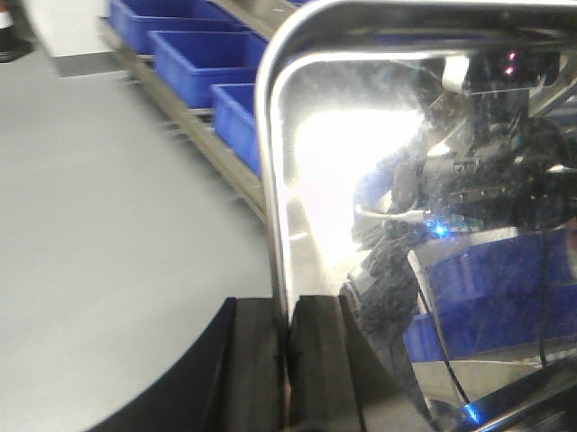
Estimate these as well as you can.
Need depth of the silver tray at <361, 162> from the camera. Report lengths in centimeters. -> It's roughly 17 cm from the lens.
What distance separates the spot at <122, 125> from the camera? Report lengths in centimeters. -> It's about 208 cm away.
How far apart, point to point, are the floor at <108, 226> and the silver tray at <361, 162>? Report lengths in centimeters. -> About 163 cm.
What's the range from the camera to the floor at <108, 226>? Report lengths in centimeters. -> 166 cm from the camera.
